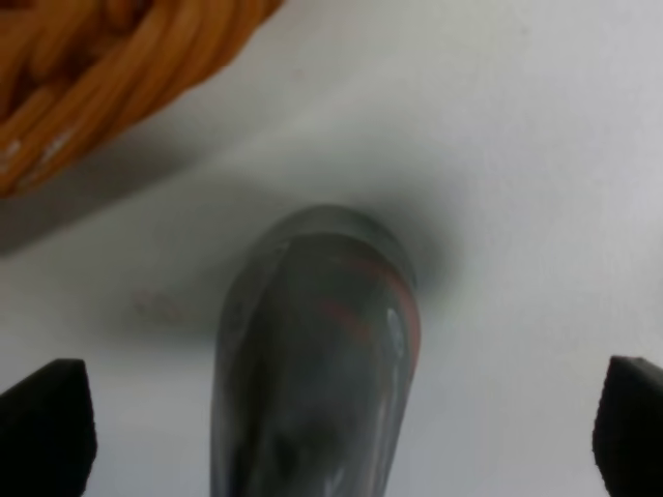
The camera sees the point at (610, 112) at a depth of 155 mm.
The depth of the point at (130, 148) is 169 mm.
The distance between the lens and the point at (173, 168) is 170 mm.
The point at (610, 112) and the point at (111, 197) sit about 132 mm from each other.
Looking through the camera, the point at (452, 137) is about 160 mm away.
The range from the camera to the point at (111, 197) is 174 mm.
